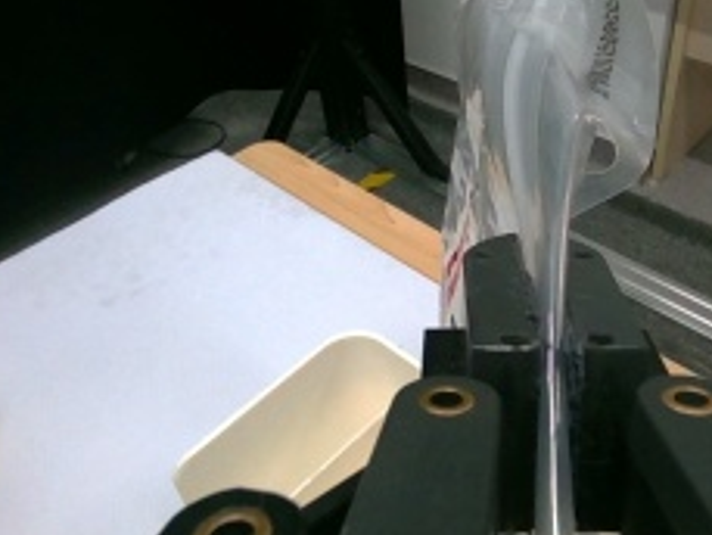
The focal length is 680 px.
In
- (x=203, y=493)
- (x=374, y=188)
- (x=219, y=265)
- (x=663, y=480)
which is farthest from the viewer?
(x=374, y=188)

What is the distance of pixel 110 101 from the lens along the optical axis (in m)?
1.613

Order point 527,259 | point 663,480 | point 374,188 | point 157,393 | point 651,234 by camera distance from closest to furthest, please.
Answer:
point 663,480
point 527,259
point 157,393
point 651,234
point 374,188

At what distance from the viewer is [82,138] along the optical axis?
162.5cm

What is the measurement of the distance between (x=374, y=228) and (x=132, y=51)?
1177 mm

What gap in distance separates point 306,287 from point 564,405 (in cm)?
47.7

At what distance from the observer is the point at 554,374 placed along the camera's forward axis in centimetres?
8.0

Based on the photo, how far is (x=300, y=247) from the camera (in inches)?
23.15

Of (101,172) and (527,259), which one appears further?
(101,172)

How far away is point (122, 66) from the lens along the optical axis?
1581 mm

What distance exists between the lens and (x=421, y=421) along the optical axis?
0.068 m

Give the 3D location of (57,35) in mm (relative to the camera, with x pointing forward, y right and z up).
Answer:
(1460, -591, 469)

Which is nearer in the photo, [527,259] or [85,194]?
[527,259]

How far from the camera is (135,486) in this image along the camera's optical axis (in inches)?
17.63

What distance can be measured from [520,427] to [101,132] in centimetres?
170.1

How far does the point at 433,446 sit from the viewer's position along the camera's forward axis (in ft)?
0.209

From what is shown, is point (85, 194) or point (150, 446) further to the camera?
point (85, 194)

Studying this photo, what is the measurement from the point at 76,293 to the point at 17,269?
2.89 inches

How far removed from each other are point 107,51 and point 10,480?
4.161ft

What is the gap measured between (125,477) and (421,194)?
3.989 ft

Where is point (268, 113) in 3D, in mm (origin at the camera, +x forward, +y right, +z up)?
(1952, -234, 434)

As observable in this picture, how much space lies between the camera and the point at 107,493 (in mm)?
448

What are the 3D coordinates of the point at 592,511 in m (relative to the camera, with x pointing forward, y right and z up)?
(0.078, 0.028, -0.029)
